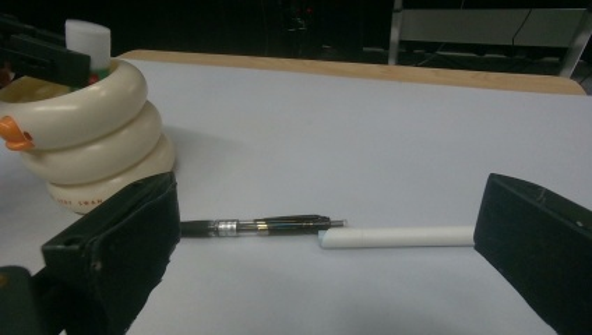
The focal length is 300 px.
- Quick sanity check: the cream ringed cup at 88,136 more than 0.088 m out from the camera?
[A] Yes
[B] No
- A
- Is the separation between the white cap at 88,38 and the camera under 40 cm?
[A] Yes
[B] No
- A
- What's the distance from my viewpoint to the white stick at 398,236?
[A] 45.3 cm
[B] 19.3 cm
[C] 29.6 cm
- B
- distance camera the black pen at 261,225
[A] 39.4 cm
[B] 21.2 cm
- B
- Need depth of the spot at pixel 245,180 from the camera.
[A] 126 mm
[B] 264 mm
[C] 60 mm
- B
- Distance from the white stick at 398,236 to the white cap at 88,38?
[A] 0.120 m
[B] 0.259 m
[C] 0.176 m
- B
